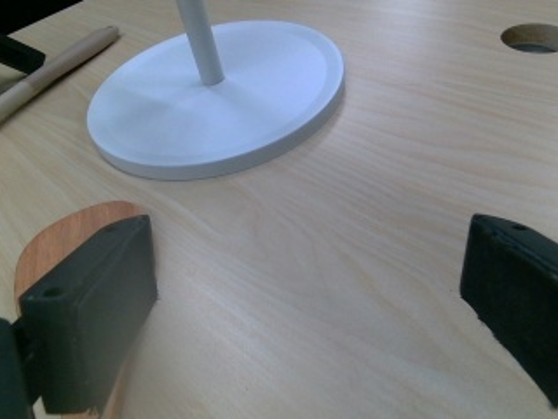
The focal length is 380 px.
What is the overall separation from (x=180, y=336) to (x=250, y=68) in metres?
0.217

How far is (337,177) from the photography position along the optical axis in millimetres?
227

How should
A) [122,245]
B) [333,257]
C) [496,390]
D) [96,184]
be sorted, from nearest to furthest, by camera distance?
[122,245] → [496,390] → [333,257] → [96,184]

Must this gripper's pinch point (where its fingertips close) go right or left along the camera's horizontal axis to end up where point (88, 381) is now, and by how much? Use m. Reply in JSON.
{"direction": "left", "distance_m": 0.041}

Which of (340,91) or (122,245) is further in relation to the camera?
(340,91)

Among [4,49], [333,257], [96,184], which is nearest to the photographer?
[333,257]

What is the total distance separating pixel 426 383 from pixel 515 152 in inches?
5.81

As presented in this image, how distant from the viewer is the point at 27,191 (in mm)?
264

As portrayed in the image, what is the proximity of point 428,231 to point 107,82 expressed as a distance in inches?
11.36

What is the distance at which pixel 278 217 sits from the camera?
8.41 inches

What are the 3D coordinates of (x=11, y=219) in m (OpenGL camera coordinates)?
(-0.177, -0.006, -0.247)

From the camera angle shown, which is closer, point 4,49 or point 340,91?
point 340,91

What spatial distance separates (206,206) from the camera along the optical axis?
0.227 m

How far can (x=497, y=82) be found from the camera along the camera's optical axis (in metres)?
0.265

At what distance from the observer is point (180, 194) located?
0.779 feet

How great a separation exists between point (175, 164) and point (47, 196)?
9.6cm

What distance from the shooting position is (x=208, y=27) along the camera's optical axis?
0.890 ft

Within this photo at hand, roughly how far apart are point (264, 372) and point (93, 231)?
130mm

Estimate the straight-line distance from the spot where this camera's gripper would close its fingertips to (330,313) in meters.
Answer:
0.074

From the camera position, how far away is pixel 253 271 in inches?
7.58

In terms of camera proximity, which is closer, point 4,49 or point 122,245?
point 122,245

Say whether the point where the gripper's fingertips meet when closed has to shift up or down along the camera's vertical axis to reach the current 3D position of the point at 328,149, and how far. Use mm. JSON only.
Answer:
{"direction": "up", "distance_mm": 45}

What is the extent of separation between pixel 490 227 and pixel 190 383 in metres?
0.133

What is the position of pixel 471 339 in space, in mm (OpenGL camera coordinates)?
(79, -54, -156)

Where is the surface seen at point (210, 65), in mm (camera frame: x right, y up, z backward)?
(-53, 110, -288)

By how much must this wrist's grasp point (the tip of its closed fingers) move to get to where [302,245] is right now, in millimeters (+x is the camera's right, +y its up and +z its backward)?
(5, -12, -86)

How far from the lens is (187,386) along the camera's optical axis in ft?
0.523
